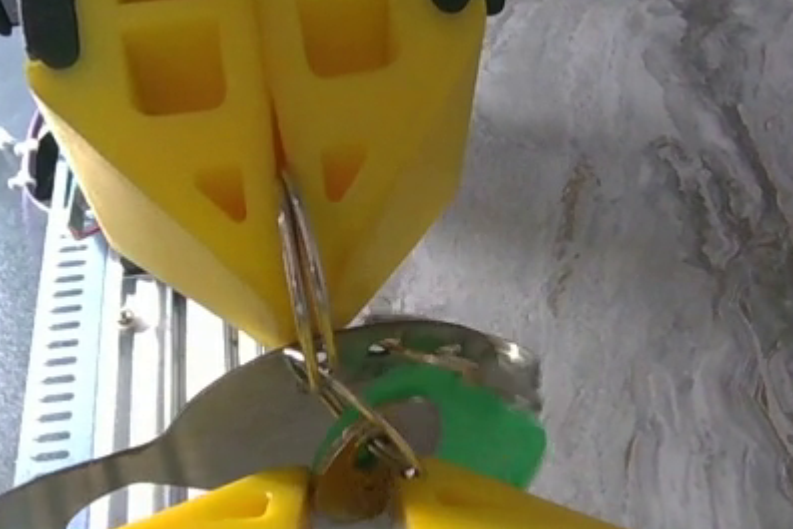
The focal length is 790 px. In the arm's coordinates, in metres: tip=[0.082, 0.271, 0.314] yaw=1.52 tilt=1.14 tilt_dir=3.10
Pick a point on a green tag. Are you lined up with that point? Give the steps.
Green tag: pixel (491, 437)
Where the gripper would land if lowered vertically: (353, 499)
Offset right in the image ≈ 0.018 m
Offset up in the image ≈ 0.010 m
Image right, in the arm's axes = (cos(yaw), sin(yaw)) = (cos(1.52), sin(1.52)) = (0.051, 0.999)
Image up, in the arm's axes = (-sin(yaw), cos(yaw)) = (-0.999, 0.051)
Move = offset right × image right + offset up × image up = 0.018 × (0.051, 0.999) + 0.010 × (-0.999, 0.051) = (-0.009, 0.018) m
Target = tip + move = (0.082, 0.271) + (-0.009, 0.018) = (0.073, 0.289) m
Distance to move = √((-0.009)² + 0.018²) = 0.02012 m
Lined up (within 0.02 m)? 0.02012 ≥ 0.02, so no
